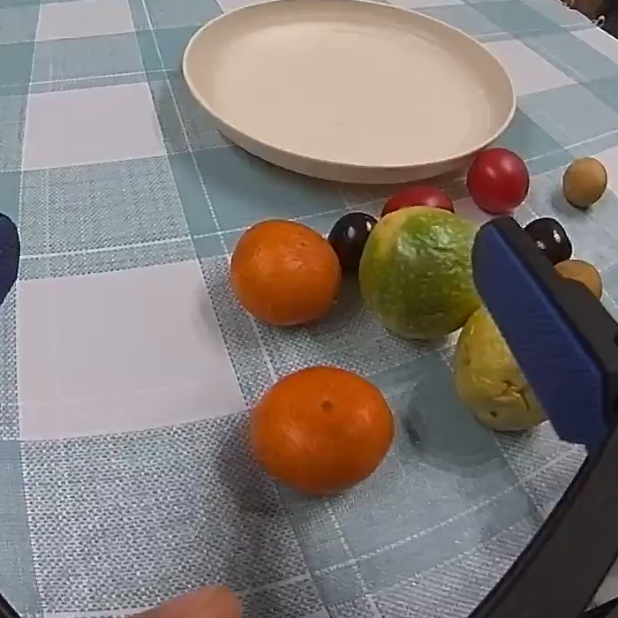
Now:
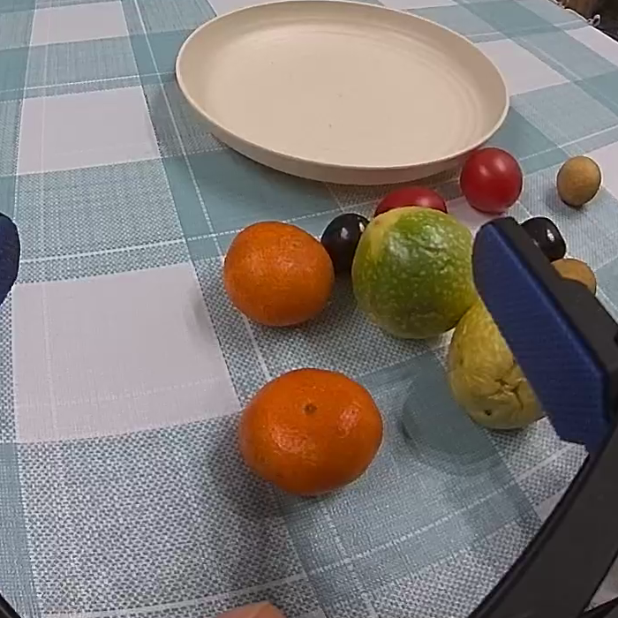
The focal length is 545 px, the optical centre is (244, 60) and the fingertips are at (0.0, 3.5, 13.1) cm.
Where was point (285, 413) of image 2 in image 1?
[302, 409]
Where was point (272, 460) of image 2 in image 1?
[286, 456]
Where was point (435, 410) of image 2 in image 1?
[441, 410]
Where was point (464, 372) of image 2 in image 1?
[471, 372]
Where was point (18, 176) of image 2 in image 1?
[24, 171]
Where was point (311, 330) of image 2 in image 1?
[317, 329]
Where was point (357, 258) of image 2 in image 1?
[365, 257]
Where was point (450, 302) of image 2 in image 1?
[458, 303]
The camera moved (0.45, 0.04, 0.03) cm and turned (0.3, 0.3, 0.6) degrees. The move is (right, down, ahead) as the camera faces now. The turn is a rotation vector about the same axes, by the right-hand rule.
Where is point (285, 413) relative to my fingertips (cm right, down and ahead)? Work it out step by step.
Same point in image 1: (302, 409)
Lens distortion: too large to triangulate
Depth by eye: about 12.7 cm
Right of the camera: about 1.1 cm
Down from the camera: about 9.7 cm
Offset = (right, down, depth) - fingertips = (1.1, 9.7, 12.7) - (0.0, 3.5, 13.1) = (1.1, 6.2, -0.4) cm
Is that point where the fingertips would close? no
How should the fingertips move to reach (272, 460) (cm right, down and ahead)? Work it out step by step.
Same point in image 1: (286, 456)
Lens distortion: too large to triangulate
Depth by eye: about 11.8 cm
Right of the camera: about 0.8 cm
Down from the camera: about 10.8 cm
Offset = (right, down, depth) - fingertips = (0.8, 10.8, 11.8) - (0.0, 3.5, 13.1) = (0.8, 7.3, -1.3) cm
Is that point where the fingertips would close? no
